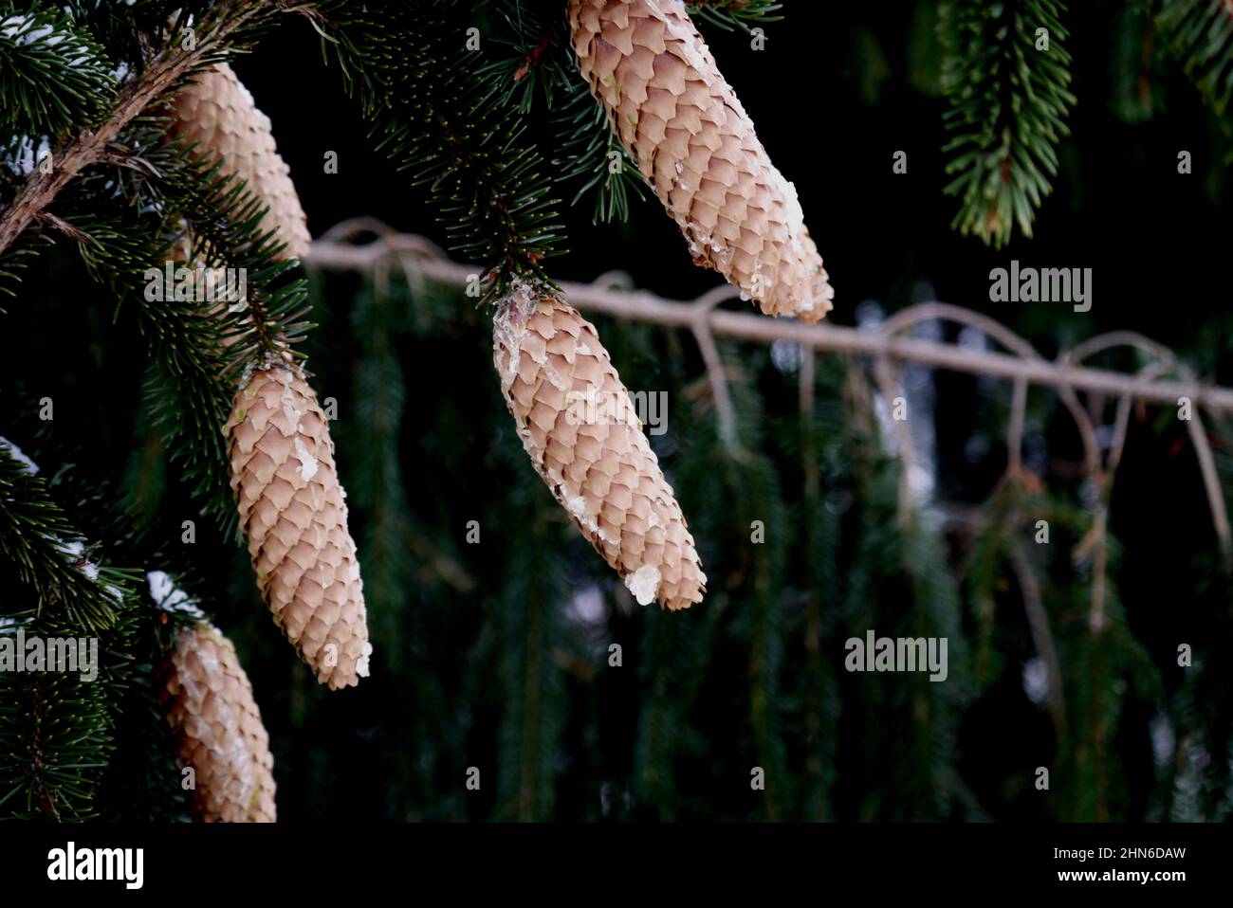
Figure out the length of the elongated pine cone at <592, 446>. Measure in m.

0.120

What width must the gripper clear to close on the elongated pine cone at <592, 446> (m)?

0.038

